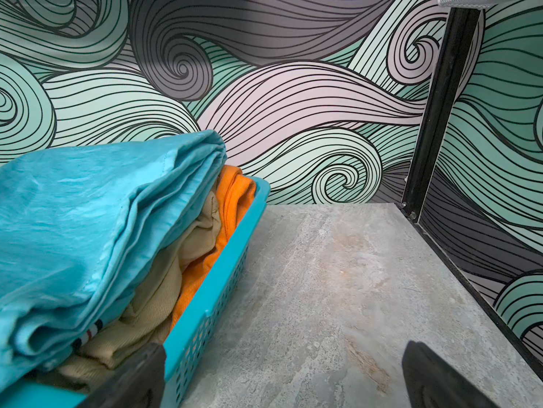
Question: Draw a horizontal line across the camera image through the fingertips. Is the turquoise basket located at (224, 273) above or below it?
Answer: above

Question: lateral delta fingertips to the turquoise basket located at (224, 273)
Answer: left by 4.0 centimetres

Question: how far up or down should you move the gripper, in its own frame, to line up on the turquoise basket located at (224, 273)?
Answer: down by 3.1 centimetres

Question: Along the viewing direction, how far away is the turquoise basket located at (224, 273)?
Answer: approximately 18.7 centimetres

